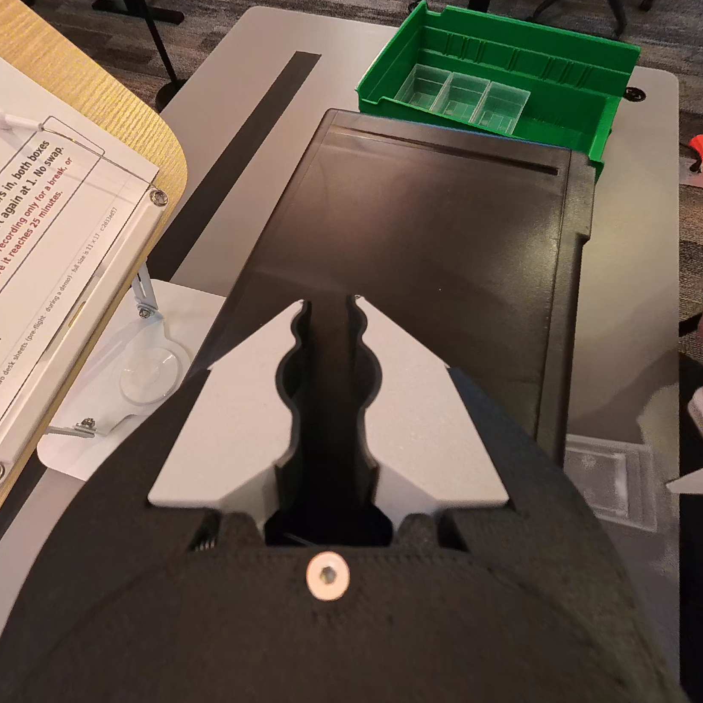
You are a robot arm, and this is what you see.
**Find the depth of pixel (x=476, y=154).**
Roughly 19.6 cm.

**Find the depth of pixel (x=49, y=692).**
Roughly 3.9 cm.

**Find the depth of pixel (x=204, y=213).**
Roughly 45.0 cm.

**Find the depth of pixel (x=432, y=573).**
Roughly 5.2 cm.

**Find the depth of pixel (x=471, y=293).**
Roughly 16.3 cm.

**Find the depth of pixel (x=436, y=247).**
Roughly 17.2 cm.

